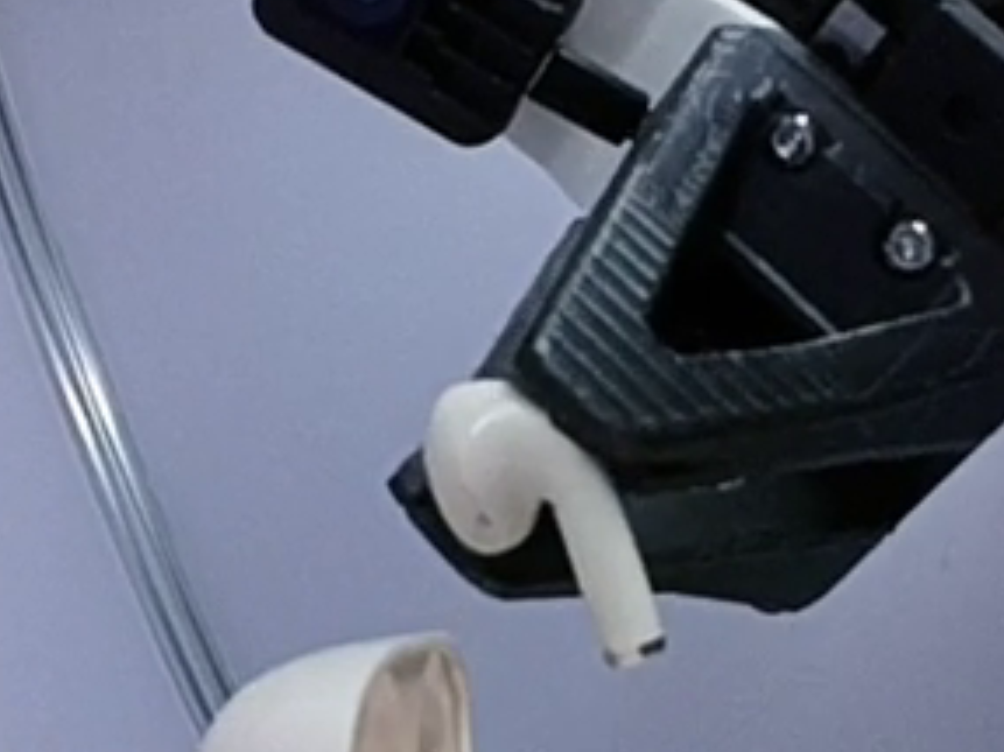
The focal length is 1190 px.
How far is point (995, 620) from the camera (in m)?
0.70
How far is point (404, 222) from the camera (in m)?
0.77
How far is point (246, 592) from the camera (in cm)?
85.6
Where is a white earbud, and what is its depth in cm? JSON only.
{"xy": [498, 463], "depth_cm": 11.1}
